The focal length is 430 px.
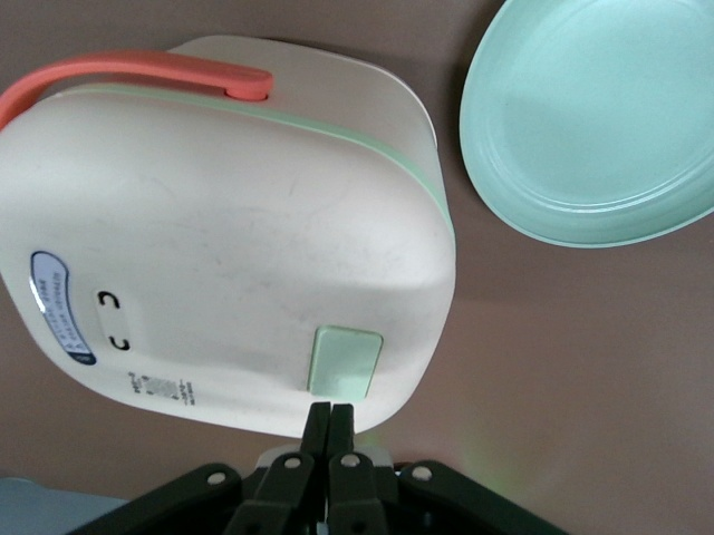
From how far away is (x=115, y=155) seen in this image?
5.34 inches

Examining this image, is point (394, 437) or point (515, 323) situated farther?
point (394, 437)

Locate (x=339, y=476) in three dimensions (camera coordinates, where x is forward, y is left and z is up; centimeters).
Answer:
(10.2, 0.5, -5.0)

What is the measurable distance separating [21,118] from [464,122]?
0.225 m

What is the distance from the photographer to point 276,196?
0.446 feet

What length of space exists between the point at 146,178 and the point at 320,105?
70mm

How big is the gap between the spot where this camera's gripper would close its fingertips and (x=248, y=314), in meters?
0.049

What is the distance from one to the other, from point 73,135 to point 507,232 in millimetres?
292

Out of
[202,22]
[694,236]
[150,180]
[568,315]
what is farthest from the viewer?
[568,315]

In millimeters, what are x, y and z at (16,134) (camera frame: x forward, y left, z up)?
(142, 116, 45)

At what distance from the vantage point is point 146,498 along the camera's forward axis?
3.72 inches

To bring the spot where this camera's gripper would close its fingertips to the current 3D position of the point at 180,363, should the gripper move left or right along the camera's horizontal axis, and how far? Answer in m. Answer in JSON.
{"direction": "left", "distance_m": 0.068}

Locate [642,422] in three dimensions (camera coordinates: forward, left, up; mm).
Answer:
(470, -309, -171)

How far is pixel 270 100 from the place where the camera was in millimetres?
160

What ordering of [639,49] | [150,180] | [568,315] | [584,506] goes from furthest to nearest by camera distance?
[584,506] → [568,315] → [639,49] → [150,180]

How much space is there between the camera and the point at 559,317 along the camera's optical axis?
1.277ft

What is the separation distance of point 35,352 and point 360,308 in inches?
20.97

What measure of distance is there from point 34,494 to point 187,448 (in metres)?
0.384

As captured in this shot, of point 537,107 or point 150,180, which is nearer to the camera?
point 150,180

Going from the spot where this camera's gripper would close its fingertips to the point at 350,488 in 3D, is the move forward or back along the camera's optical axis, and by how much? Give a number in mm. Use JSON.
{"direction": "back", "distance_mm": 59}

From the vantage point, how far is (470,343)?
42.3 centimetres

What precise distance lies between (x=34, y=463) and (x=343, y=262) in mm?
829

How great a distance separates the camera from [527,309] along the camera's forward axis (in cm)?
38.8

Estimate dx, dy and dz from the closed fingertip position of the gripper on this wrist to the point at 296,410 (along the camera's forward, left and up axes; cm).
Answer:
(4.2, 2.0, -1.2)

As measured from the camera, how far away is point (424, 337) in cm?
17.1

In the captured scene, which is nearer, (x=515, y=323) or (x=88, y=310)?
(x=88, y=310)

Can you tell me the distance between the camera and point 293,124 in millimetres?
147
